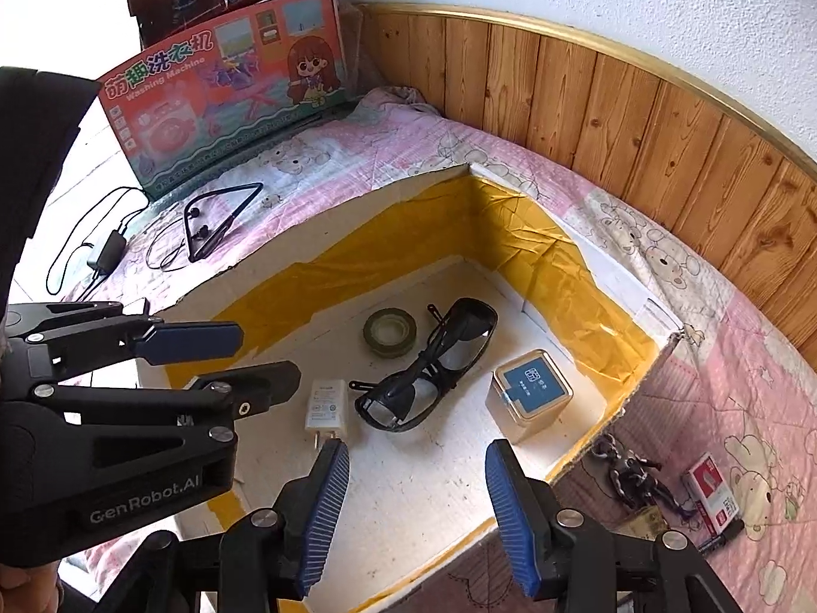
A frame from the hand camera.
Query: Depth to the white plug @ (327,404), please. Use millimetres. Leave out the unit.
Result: 278
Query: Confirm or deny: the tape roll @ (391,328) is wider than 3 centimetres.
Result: Yep.
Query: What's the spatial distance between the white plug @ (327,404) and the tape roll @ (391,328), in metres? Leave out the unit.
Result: 0.094
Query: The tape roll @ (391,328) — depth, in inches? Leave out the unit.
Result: 13.1
